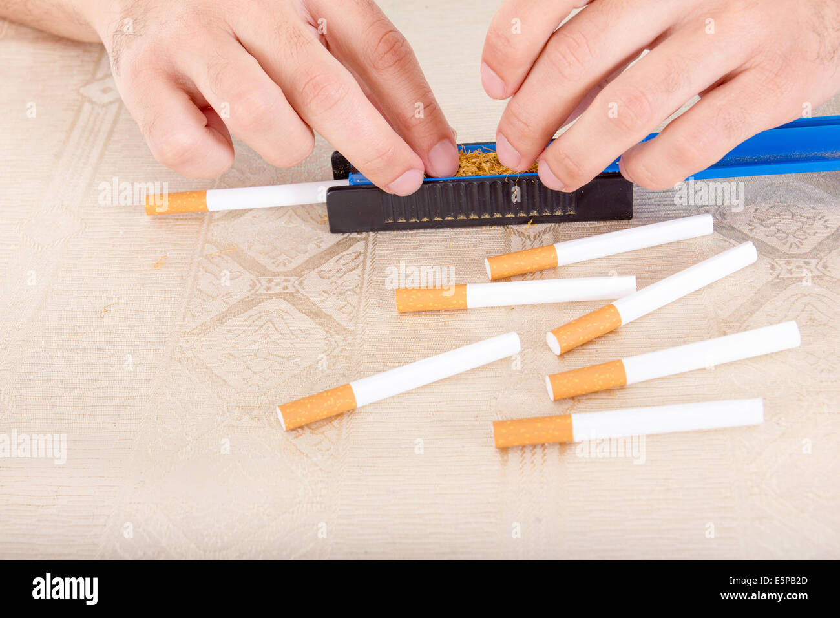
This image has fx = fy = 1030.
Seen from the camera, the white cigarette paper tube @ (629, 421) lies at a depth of 10 in.
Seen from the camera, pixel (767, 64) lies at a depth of 11 in.
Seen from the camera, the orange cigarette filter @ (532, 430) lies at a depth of 11 in.
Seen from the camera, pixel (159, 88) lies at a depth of 12 in.
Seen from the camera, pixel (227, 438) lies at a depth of 11 in.
